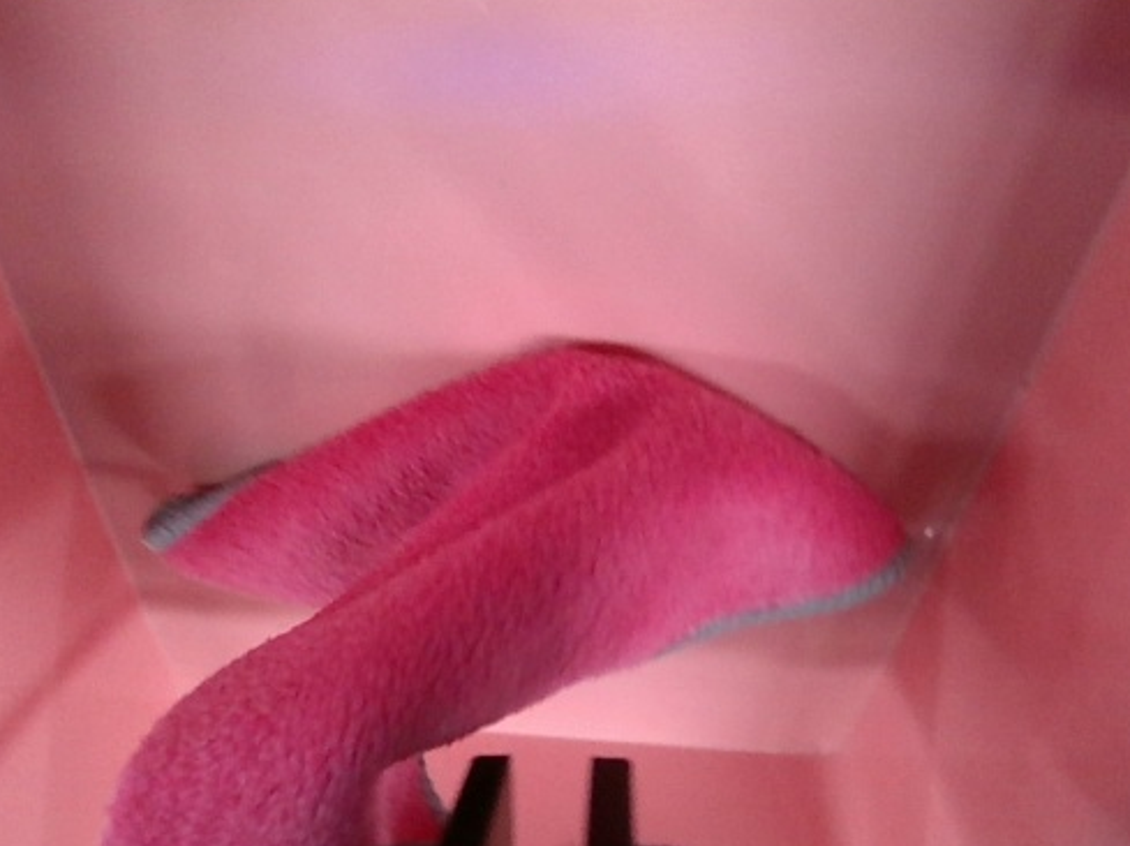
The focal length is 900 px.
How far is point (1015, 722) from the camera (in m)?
0.192
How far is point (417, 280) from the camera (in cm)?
18.0
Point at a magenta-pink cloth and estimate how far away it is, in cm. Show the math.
Position in the image: (571, 511)
Edge pixels: (124, 774), (766, 417)
Size in pixels = √((766 - 124)² + (774 - 417)²) = 735 px
Actual size ≈ 13.9 cm
Distance = focal length × actual size / size in pixels = 900 × 13.9 / 735 = 17.0 cm
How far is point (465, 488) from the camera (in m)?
0.189
